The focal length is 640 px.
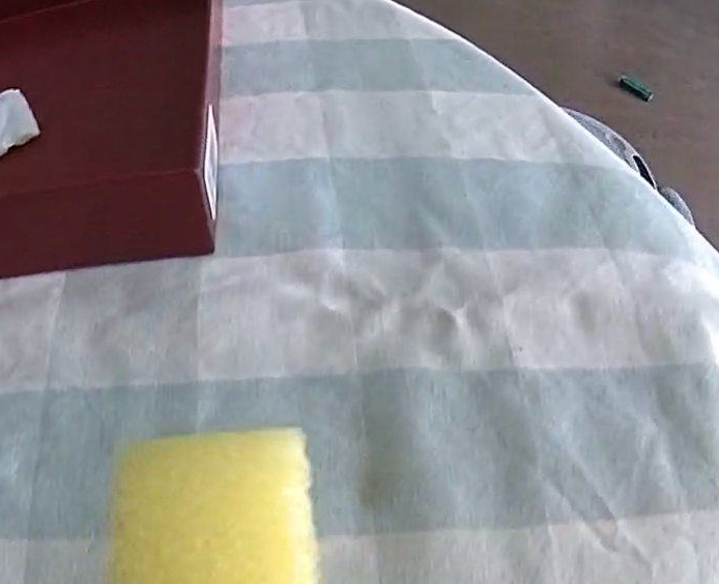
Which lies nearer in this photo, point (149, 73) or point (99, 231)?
point (99, 231)

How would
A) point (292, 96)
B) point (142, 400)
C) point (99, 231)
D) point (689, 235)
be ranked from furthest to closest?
point (292, 96)
point (689, 235)
point (99, 231)
point (142, 400)

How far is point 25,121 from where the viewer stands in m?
0.279

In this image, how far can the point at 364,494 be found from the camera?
0.583 feet

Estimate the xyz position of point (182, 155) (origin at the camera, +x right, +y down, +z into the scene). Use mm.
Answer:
(-73, -61, 264)

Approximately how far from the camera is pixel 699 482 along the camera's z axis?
18.6cm

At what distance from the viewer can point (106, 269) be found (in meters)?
0.225

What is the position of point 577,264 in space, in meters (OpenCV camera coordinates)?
(0.085, -0.014, 0.237)

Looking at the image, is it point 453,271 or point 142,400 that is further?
point 453,271

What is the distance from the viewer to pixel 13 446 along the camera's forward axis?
0.589 ft

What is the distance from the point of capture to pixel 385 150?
10.68 inches

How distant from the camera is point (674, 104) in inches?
46.10

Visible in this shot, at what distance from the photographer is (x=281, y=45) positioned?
0.326 m

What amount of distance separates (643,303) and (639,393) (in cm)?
4.0

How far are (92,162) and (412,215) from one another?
14.0 centimetres

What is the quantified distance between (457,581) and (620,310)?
0.393 feet

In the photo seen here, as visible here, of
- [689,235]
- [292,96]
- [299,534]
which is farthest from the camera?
[292,96]

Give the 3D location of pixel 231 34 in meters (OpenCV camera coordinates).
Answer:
(-0.063, -0.148, 0.335)

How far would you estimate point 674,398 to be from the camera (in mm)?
205

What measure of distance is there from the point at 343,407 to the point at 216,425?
4.0 cm

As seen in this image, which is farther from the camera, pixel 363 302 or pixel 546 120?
pixel 546 120

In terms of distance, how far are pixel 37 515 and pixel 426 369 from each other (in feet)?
0.432

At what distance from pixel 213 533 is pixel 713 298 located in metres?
0.236
